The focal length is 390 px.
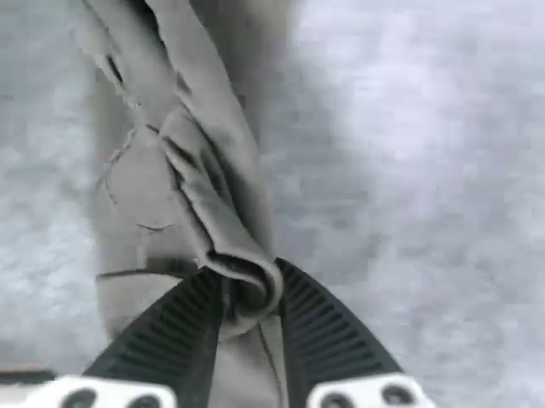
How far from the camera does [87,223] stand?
0.638 feet

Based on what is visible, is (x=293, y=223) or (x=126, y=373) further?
(x=293, y=223)

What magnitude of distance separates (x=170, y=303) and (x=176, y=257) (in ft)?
0.28

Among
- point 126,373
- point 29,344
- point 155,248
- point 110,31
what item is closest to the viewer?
point 126,373

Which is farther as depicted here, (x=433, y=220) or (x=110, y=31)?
(x=433, y=220)

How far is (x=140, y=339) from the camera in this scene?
8.8 centimetres

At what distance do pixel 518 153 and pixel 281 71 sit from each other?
12.5 centimetres

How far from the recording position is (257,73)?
0.569ft

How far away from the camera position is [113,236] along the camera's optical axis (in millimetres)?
195

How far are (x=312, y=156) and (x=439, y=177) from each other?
0.07 meters

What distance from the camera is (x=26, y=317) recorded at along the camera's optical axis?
21.3 centimetres

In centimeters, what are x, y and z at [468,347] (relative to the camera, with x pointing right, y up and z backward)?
(12.2, -8.9, -23.5)

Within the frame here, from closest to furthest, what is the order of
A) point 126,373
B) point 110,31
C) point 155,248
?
point 126,373, point 110,31, point 155,248

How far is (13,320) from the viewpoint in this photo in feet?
0.70

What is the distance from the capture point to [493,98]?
0.18 meters

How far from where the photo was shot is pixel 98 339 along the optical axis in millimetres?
220

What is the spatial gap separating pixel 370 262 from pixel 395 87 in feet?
0.30

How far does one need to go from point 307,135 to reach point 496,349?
0.18 metres

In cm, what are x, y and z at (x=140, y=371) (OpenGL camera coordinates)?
(-2.6, -3.5, -8.0)

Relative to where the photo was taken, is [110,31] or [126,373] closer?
[126,373]

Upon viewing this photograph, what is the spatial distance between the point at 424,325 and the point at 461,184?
87 millimetres

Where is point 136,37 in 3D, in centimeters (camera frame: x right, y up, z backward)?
(-5.2, 6.4, -15.2)

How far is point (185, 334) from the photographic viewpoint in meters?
0.09
